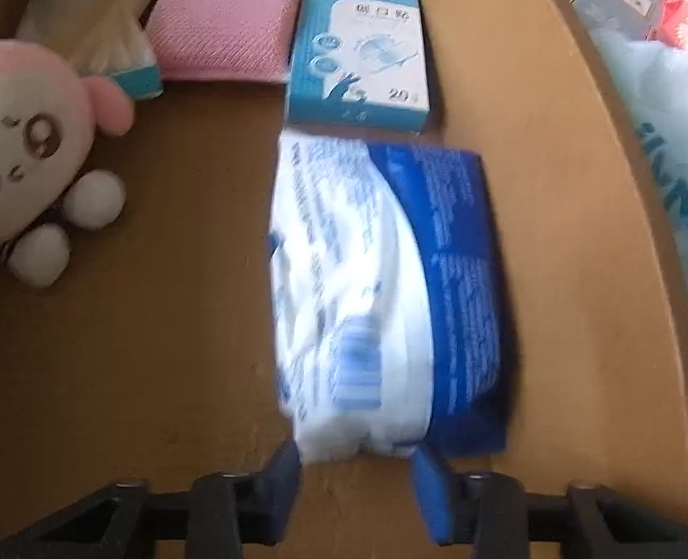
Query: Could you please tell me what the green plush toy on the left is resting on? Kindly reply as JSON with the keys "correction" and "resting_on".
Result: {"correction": "The plush toy is pink and white, not green.", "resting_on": "brown cardboard"}
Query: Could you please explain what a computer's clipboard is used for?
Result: A clipboard temporarily holds copied or cut content so that it can be pasted somewhere else.
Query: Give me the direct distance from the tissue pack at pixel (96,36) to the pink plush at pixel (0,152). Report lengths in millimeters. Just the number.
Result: 103
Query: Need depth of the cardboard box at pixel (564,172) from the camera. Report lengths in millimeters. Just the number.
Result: 138
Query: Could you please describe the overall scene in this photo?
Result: The photo looks down at a brown cardboard surface holding several items, with a dark two-fingered gripper reaching in from the bottom edge. A soft plastic package lies in the middle, with a plush toy to the left and a small printed carton and a pink textured item toward the top. Some other packaging is partly visible beyond the cardboard edge on the right.
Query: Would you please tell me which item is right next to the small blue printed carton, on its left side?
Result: The pink textured item is next to the carton, on its left.
